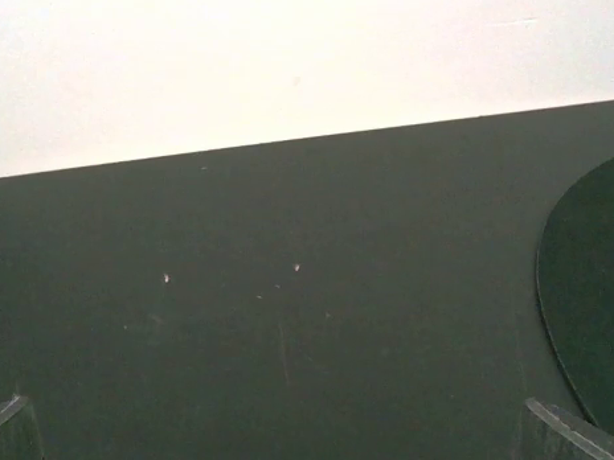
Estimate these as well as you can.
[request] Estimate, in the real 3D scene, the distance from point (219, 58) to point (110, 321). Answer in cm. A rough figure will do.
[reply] Around 25 cm, point to point.
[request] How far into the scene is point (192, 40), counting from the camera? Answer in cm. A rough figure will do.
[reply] That's 43 cm.
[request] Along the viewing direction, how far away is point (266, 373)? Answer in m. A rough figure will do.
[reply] 0.27 m from the camera.
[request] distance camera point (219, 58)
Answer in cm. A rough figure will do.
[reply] I'd say 44 cm.
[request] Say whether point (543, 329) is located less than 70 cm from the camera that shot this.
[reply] yes
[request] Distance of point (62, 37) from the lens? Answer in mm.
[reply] The camera is 413 mm from point (62, 37).
